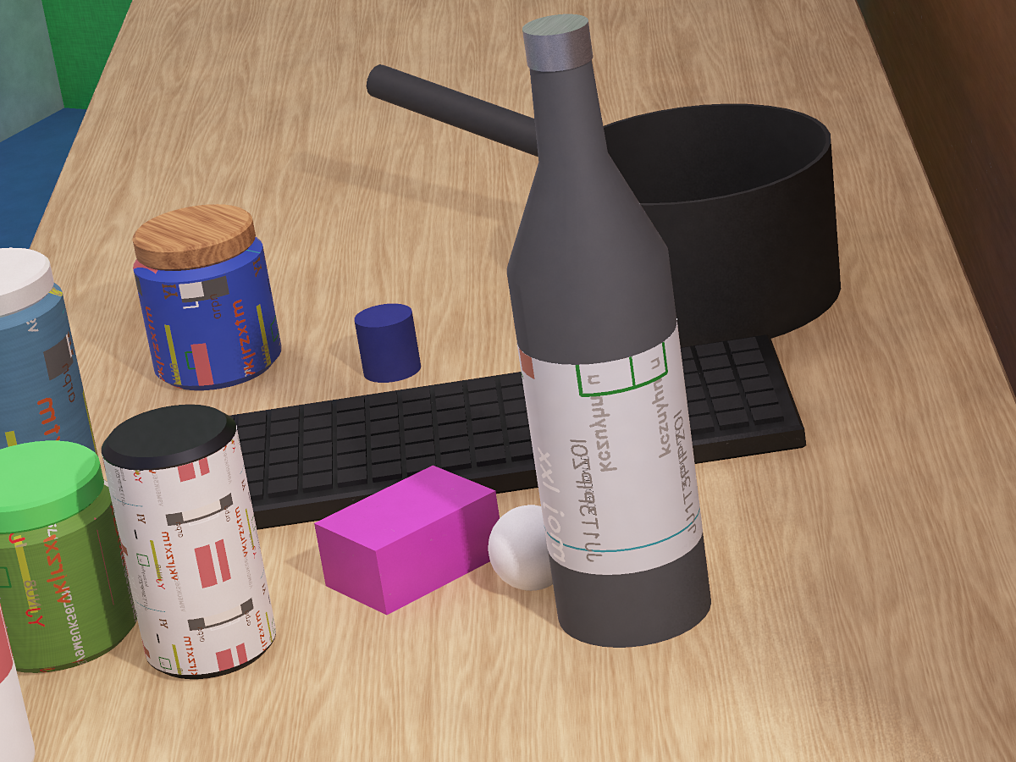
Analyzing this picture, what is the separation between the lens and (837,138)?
1.969 m

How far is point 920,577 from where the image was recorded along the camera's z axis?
1.388 metres

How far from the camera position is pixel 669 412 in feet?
4.357

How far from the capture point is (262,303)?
1713 millimetres

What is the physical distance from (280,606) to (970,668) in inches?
14.20

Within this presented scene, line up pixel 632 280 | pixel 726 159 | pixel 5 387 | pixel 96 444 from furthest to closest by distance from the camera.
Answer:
pixel 726 159
pixel 96 444
pixel 5 387
pixel 632 280

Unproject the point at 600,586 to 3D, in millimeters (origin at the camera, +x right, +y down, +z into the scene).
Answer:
(44, 98, 1353)

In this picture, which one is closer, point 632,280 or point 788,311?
point 632,280

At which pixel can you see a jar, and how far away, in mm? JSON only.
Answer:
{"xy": [206, 297], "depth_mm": 1688}

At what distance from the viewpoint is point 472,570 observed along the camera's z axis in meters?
1.458

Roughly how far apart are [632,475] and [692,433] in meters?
0.214

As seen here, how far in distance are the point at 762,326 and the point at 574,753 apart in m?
0.449

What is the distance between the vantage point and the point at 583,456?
132.5 cm

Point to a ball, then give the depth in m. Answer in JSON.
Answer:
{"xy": [521, 549], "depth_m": 1.405}

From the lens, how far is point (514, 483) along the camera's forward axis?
153.1cm

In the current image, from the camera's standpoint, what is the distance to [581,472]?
1329 millimetres

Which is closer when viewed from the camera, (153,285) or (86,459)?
(86,459)

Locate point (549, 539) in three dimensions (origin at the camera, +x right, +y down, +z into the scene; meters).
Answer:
(0.020, 0.077, 1.370)

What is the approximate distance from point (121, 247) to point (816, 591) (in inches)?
29.14
